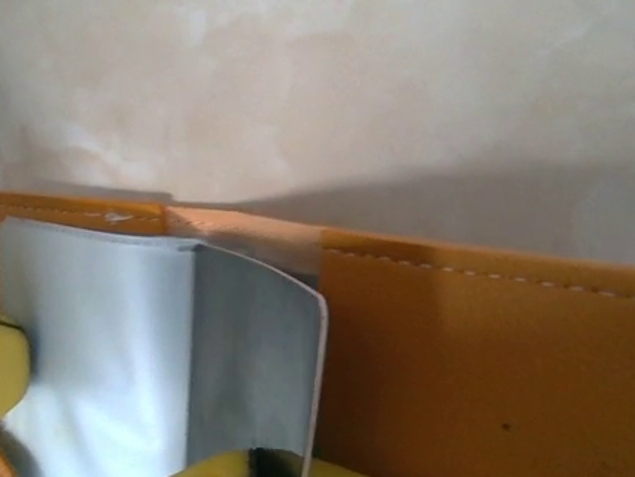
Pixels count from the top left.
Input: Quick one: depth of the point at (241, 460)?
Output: Its depth is about 0.084 meters.
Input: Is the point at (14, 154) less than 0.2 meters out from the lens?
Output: yep
